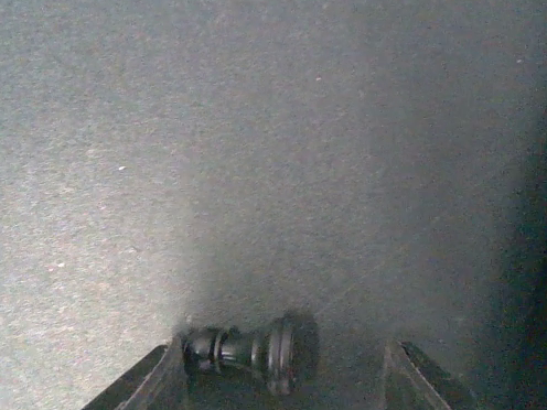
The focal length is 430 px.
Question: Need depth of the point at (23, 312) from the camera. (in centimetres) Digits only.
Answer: 9.5

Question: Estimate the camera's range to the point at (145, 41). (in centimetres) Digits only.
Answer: 9.8

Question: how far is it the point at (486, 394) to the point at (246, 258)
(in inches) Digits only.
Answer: 2.5

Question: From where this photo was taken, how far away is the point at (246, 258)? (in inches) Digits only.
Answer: 3.8

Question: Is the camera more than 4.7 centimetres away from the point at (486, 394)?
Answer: Yes.

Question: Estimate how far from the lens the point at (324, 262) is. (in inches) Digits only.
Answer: 3.9

